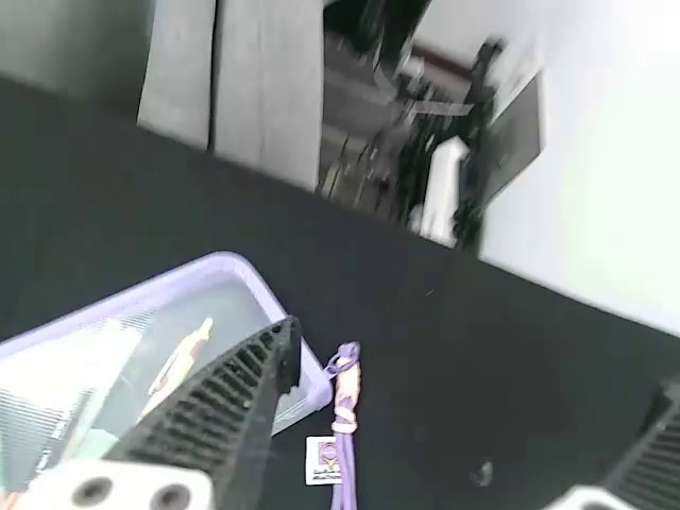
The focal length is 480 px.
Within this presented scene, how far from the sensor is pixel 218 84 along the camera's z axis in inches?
19.46

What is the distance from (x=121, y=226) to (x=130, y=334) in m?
0.08

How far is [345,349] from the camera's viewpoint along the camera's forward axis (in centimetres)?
34.6

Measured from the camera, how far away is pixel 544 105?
1.12 m

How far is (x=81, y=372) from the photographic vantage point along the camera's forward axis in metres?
0.29

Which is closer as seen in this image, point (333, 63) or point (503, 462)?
point (503, 462)

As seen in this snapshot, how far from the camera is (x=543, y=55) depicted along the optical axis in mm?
1218

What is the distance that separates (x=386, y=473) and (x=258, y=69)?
38.7 cm

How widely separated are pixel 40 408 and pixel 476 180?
111.8cm

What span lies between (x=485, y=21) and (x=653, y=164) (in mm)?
948

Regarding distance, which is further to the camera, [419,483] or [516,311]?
[516,311]

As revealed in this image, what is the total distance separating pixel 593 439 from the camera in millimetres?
372

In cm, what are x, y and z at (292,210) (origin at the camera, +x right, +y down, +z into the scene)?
(-3.3, -3.2, 39.5)

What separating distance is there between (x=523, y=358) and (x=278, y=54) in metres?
0.36

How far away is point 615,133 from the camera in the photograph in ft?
2.75

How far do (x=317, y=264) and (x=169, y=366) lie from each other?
0.431 feet

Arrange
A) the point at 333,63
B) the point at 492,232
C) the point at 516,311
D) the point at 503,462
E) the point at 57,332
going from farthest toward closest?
the point at 333,63, the point at 492,232, the point at 516,311, the point at 503,462, the point at 57,332

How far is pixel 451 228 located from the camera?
3.760 ft

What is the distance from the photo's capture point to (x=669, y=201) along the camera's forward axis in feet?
2.21

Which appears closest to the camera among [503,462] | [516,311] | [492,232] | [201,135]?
[503,462]

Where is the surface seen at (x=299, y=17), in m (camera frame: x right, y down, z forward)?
(-0.033, -0.225, 0.466)

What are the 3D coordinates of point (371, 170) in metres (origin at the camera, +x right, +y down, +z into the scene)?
(0.118, -0.245, 1.474)

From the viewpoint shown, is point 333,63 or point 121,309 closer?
point 121,309
